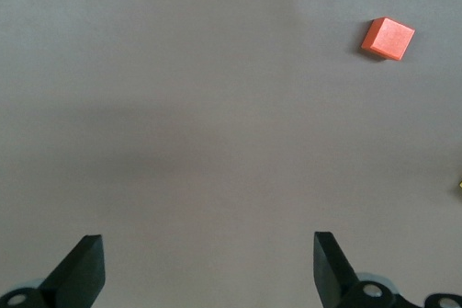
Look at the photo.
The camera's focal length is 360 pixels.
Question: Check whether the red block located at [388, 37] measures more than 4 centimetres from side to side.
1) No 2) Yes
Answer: 2

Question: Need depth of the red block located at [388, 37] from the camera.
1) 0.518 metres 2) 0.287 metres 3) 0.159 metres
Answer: 1

